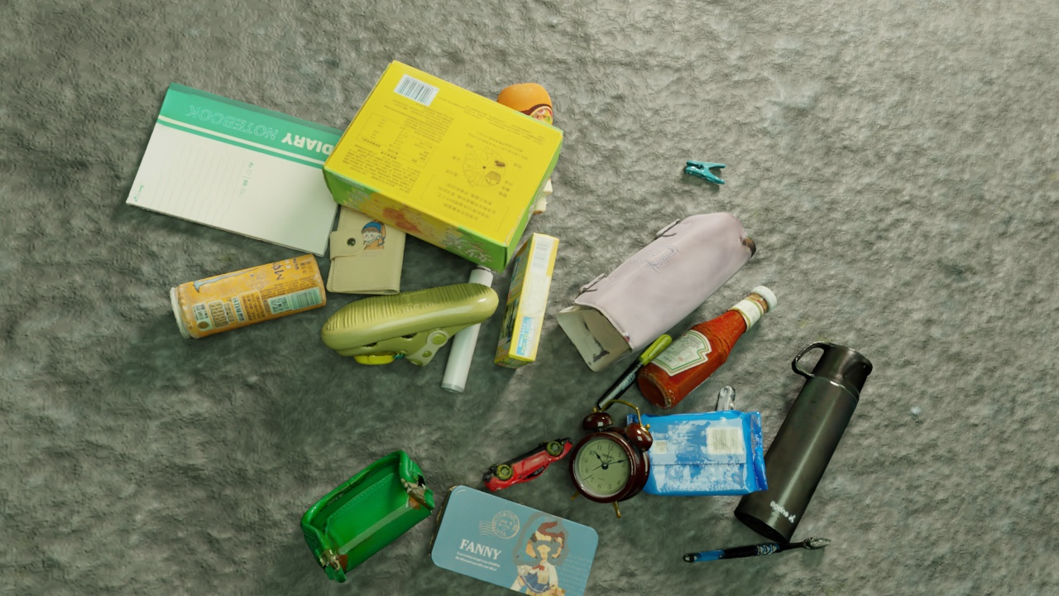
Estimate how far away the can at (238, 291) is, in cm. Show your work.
Edges: (174, 315), (321, 277)
Real size ≈ 15.9 cm
Size in pixels = sqrt((321 - 174)^2 + (315 - 277)^2) = 152 px
Focal length ≈ 760 px
Depth = focal length * real size / size in pixels = 760 * 15.9 / 152 = 79.5 cm
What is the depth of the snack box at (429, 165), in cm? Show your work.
Edges: (348, 125), (535, 207)
Real size ≈ 21.8 cm
Size in pixels = sqrt((535 - 348)^2 + (207 - 125)^2) = 204 px
Depth = focal length * real size / size in pixels = 760 * 21.8 / 204 = 81.2 cm
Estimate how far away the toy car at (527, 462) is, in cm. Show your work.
Edges: (484, 485), (572, 445)
Real size ≈ 10.6 cm
Size in pixels = sqrt((572 - 484)^2 + (485 - 445)^2) = 97 px
Depth = focal length * real size / size in pixels = 760 * 10.6 / 97 = 83.1 cm
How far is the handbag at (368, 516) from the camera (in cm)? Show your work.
Edges: (312, 554), (421, 470)
Real size ≈ 13.6 cm
Size in pixels = sqrt((421 - 312)^2 + (554 - 470)^2) = 138 px
Depth = focal length * real size / size in pixels = 760 * 13.6 / 138 = 74.9 cm
